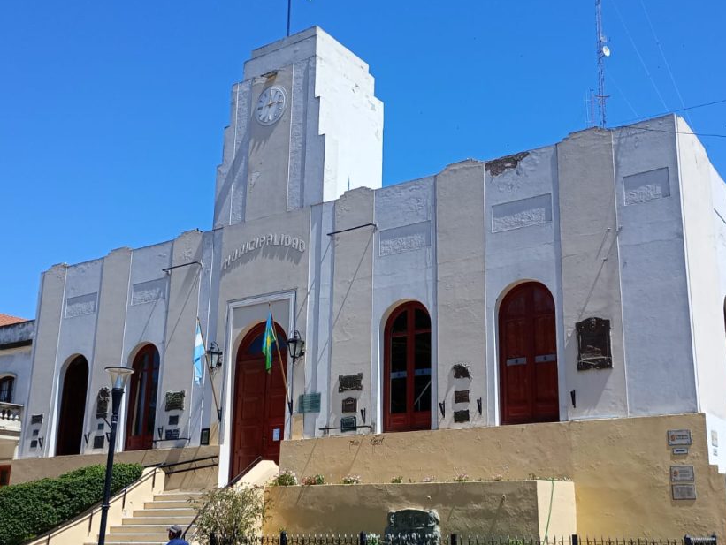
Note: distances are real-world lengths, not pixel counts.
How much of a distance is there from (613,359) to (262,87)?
43.6ft

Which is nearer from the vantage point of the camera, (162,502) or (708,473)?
(708,473)

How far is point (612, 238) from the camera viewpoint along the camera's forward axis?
1690cm

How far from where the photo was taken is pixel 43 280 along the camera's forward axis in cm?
2791

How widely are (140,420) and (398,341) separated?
28.2 ft

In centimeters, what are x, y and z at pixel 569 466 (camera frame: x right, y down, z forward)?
(384, 363, 1568)

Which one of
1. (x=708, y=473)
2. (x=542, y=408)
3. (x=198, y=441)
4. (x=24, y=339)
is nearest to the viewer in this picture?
(x=708, y=473)

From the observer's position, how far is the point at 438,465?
56.6 feet

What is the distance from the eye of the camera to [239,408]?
862 inches

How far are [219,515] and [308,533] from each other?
7.35 feet

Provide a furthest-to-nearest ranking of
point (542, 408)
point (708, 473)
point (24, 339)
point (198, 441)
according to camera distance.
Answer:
point (24, 339)
point (198, 441)
point (542, 408)
point (708, 473)

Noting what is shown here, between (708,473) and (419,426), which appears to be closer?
(708,473)

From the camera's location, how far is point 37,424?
2611cm

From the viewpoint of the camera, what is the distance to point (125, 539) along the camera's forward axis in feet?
59.8

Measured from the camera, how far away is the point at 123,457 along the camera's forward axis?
23.0m

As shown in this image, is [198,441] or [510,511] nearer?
[510,511]

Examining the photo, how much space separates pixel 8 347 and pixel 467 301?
18768 mm

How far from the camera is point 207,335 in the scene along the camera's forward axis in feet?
74.7

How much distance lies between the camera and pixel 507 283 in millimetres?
18037

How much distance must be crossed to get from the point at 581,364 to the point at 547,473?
88.8 inches

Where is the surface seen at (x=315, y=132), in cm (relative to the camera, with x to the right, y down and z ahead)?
(-124, -368, 2287)

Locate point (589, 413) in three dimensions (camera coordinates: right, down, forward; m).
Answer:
(4.36, 2.72, 16.22)

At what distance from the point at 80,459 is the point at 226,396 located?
16.4 ft
